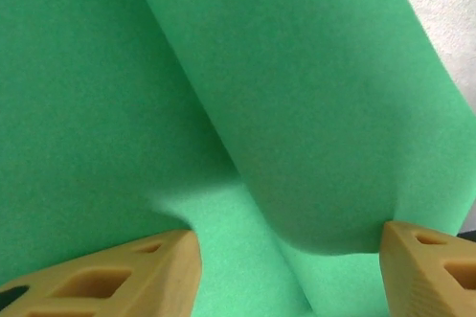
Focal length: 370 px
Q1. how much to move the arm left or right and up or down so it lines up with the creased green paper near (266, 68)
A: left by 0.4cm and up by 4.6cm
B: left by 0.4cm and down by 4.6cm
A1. A

